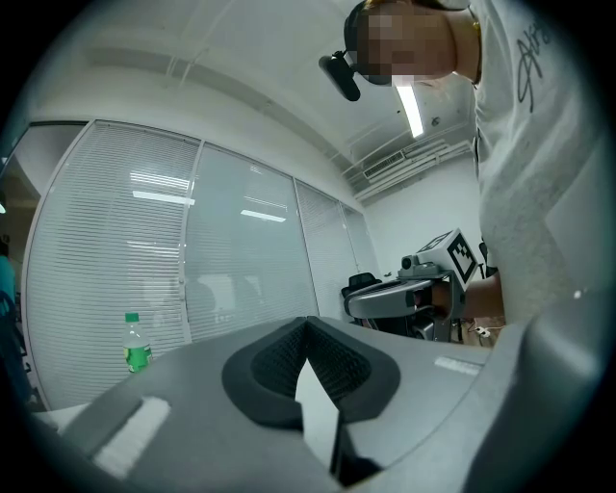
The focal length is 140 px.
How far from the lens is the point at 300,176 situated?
182.0cm

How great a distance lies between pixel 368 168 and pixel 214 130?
8.793 feet

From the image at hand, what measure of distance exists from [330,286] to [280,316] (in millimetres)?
707

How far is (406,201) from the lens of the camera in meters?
2.743

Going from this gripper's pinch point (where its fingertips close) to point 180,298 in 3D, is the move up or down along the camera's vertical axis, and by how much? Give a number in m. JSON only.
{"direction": "down", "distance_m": 0.236}

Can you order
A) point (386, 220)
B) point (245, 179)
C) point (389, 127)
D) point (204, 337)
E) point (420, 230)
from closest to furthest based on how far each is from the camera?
point (204, 337), point (245, 179), point (389, 127), point (420, 230), point (386, 220)

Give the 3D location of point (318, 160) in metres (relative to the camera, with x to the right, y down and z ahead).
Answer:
(0.182, -1.556, 2.397)

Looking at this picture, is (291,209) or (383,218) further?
(383,218)

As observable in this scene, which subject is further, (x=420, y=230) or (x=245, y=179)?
(x=420, y=230)

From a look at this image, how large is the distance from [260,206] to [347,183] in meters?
2.611

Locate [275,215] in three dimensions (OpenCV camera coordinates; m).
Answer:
(-0.303, -0.292, 1.327)

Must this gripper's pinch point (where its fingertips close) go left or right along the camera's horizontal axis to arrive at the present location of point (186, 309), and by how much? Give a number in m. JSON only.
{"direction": "left", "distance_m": 0.675}

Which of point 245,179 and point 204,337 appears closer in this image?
point 204,337

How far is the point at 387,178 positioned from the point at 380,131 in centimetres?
92.7

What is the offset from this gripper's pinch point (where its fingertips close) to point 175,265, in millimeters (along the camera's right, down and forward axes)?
(-764, 56, 546)

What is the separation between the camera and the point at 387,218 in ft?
9.784

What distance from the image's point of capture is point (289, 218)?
1447 mm

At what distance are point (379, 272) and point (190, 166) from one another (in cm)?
339.1

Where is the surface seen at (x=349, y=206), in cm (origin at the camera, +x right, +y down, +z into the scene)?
(82.0, -78.0, 273.3)

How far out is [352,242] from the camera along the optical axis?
2.335 meters

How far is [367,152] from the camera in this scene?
8.618 ft

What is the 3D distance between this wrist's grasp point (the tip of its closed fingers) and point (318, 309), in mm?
1348

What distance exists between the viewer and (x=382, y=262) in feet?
9.557

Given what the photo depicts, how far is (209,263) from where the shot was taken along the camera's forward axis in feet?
2.649

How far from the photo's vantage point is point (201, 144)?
922mm

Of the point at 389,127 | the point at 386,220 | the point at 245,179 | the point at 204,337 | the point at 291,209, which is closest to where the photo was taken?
the point at 204,337

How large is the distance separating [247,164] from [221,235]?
80.8 cm
